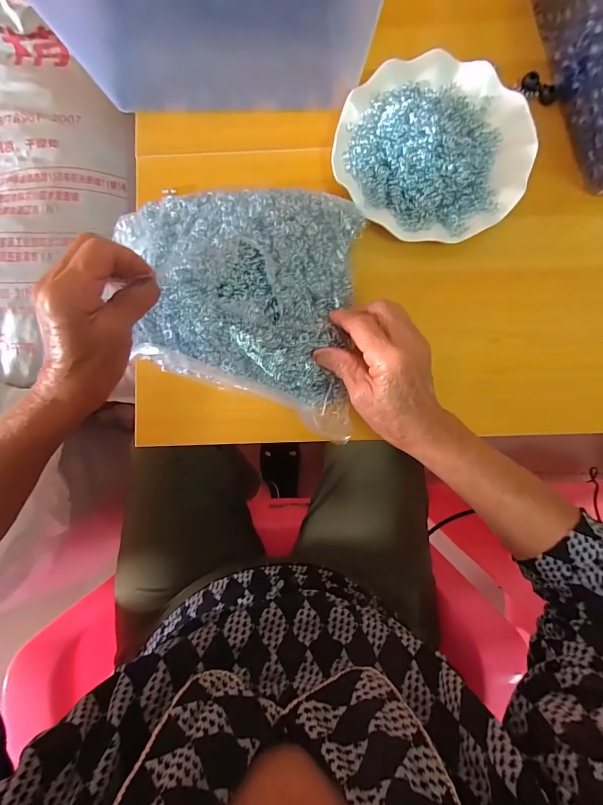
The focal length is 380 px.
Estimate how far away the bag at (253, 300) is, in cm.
33.8
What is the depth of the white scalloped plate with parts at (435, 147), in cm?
36.0
